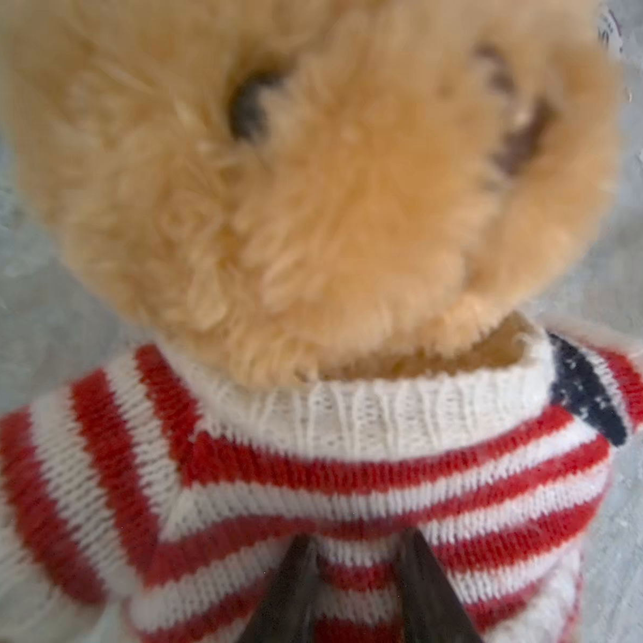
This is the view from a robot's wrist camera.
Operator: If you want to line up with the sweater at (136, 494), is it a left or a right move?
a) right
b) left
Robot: b
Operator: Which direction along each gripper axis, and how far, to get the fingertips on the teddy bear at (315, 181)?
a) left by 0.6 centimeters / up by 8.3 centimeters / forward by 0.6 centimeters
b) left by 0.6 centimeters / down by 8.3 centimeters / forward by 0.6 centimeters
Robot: a
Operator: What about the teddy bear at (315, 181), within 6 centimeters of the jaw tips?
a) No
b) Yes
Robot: a
